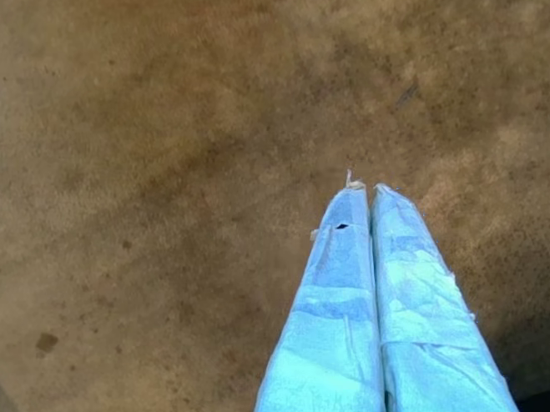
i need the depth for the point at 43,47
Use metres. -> 0.527
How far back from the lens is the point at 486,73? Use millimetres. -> 496
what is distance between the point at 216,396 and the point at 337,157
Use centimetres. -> 27.6
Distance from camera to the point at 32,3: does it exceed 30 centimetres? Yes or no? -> yes
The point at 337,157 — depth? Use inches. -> 20.4
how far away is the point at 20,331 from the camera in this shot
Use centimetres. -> 56.9
